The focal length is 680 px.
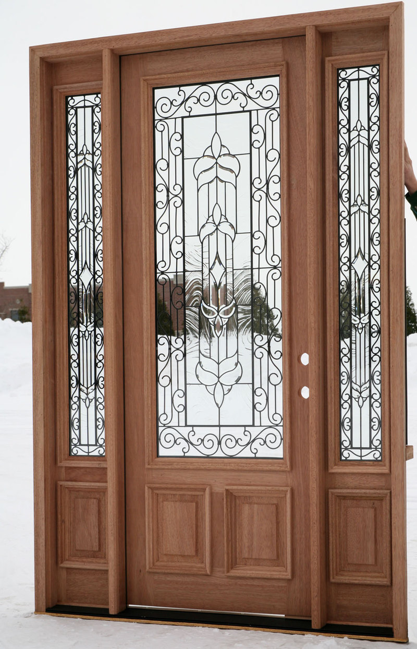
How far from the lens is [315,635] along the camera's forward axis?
2.82 meters

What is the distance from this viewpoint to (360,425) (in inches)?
114

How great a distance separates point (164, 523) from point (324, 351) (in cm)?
107

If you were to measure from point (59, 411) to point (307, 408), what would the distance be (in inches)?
45.6

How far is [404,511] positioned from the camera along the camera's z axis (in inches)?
109

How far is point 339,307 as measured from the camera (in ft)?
9.61

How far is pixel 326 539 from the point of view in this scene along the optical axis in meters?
2.93

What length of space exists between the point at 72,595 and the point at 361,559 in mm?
1353

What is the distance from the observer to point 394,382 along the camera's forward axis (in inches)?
109

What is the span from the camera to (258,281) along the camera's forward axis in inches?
118

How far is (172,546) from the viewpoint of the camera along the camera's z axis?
3.08m

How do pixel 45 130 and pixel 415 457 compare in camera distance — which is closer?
pixel 45 130

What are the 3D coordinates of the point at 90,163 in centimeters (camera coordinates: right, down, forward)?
(-55, -75, 318)

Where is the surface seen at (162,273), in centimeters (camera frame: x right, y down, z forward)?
(-21, -23, 311)

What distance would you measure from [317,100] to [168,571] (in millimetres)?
2166

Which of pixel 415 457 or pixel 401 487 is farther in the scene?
pixel 415 457

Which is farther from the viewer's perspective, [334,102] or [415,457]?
[415,457]

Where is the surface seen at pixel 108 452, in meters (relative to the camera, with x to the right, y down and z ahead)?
(-0.45, 0.58, 3.07)

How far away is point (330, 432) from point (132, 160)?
152cm

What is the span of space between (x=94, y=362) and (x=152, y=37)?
4.87 feet

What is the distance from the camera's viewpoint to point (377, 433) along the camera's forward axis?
2889 millimetres
